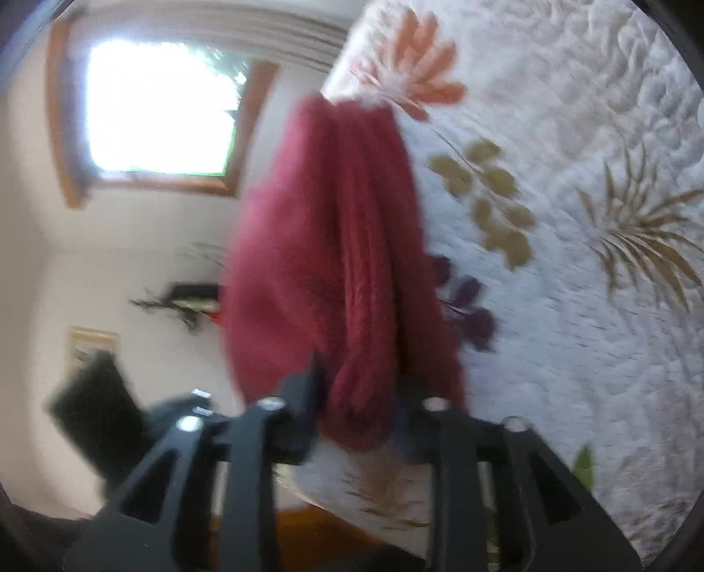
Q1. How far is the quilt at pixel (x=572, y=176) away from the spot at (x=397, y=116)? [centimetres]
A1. 15.6

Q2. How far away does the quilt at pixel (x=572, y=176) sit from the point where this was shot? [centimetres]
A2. 11.8

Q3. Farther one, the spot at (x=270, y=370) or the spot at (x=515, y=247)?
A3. spot at (x=515, y=247)

